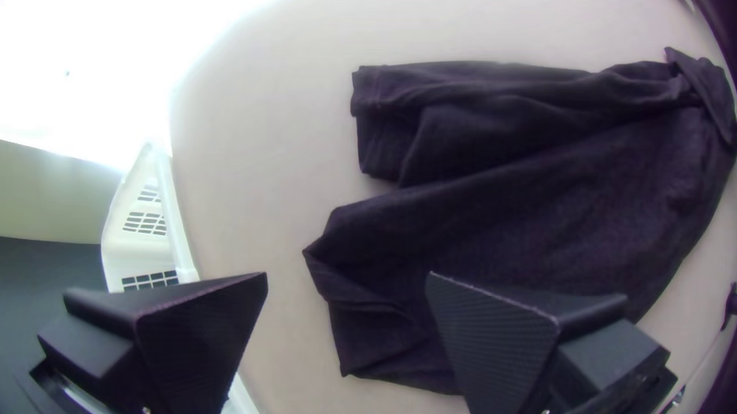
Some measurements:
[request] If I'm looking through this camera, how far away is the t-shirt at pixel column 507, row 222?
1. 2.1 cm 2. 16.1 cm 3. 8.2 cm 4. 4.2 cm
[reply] 2
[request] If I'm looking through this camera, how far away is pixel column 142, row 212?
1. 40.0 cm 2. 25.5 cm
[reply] 1
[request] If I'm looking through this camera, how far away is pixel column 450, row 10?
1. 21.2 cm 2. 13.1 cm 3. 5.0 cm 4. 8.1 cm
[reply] 1
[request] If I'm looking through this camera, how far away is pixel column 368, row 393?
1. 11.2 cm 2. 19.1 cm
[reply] 2
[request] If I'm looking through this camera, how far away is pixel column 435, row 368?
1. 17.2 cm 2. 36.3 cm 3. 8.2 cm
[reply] 1
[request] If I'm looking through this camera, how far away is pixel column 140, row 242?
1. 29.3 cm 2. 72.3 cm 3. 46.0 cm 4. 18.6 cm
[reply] 3
